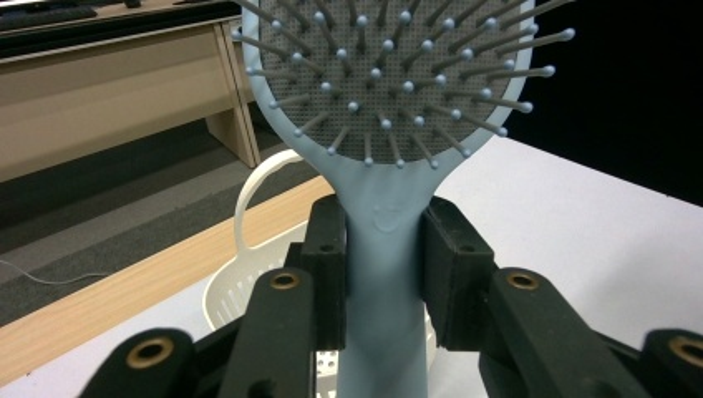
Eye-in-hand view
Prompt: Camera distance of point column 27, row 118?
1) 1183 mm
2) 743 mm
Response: 1

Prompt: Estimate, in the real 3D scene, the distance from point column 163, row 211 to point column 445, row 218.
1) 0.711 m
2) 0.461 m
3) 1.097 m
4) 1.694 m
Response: 4

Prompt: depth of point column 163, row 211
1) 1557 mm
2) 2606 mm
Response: 1

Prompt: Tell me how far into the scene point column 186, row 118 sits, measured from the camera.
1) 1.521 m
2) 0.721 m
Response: 1

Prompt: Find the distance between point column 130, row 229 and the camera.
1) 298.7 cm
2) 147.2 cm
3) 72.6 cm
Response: 2

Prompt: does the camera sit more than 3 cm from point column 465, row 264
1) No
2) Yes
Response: 2

